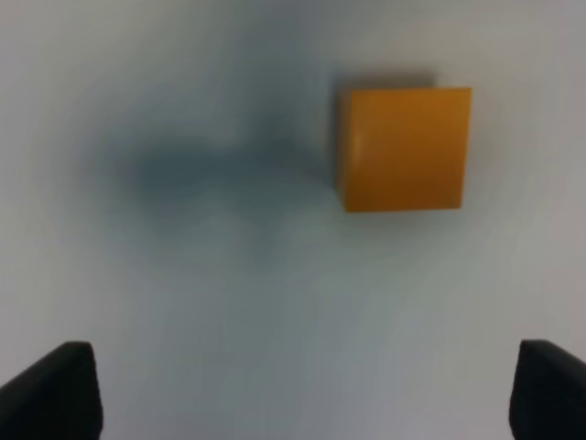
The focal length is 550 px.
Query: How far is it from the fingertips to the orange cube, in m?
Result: That's about 0.109 m.
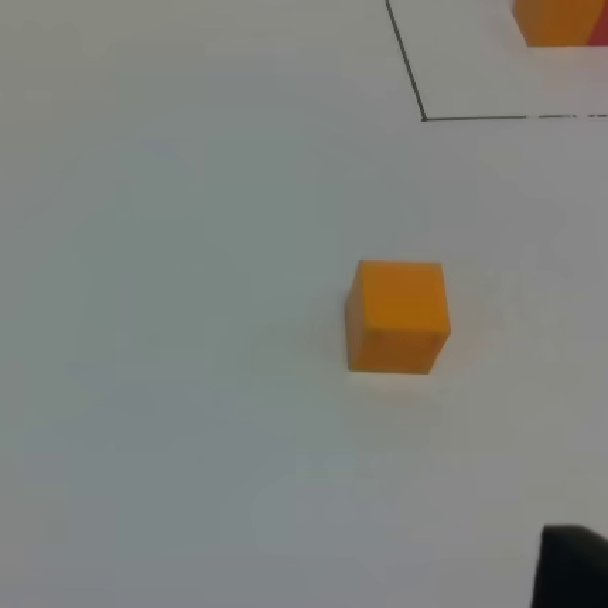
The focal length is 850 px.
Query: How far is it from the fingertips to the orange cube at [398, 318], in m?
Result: That's about 0.257 m.
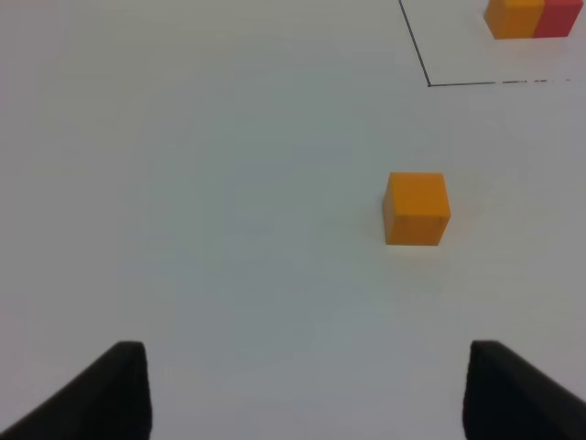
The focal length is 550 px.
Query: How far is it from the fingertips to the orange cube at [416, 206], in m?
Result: That's about 0.259 m.
